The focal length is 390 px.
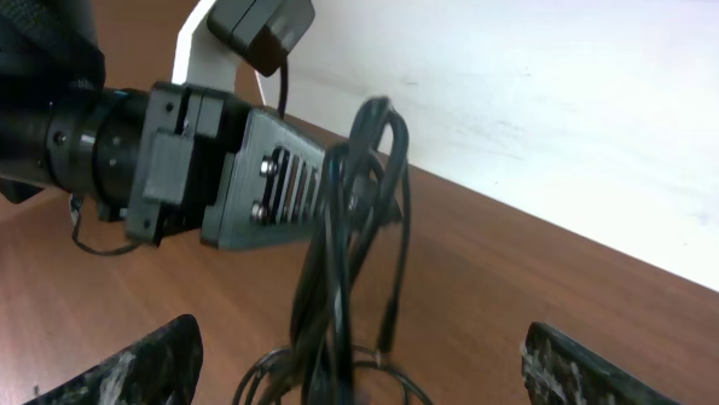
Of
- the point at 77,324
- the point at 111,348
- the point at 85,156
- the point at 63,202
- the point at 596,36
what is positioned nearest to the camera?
the point at 85,156

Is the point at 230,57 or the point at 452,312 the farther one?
the point at 452,312

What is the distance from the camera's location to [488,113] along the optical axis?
24.02 inches

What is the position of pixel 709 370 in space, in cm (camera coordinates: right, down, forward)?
(38.3, 18.4, 42.1)

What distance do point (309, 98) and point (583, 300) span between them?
70.8 cm

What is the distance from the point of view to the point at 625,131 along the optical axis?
0.481 meters

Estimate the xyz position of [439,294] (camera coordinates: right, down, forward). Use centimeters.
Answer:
(11.0, 12.6, 53.8)

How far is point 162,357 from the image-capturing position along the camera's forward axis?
77 mm

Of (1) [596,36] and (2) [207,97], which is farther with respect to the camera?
(1) [596,36]

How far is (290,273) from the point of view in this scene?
1.955 ft

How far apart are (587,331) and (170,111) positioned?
0.513m

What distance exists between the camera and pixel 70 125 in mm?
175

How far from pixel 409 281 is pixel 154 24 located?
0.766 meters

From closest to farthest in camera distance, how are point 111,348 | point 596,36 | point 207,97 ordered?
point 207,97, point 596,36, point 111,348

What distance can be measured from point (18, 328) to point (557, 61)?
829 millimetres

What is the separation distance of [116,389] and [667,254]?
2.112 feet

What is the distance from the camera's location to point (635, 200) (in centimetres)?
51.3

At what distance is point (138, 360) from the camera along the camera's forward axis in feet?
0.235

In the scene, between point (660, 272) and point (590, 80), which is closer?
point (590, 80)

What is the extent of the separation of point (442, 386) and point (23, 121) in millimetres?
432

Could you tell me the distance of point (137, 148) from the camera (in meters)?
0.174

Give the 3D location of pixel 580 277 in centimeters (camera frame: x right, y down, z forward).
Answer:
(30.6, 10.4, 53.6)

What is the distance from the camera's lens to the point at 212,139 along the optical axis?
0.516ft
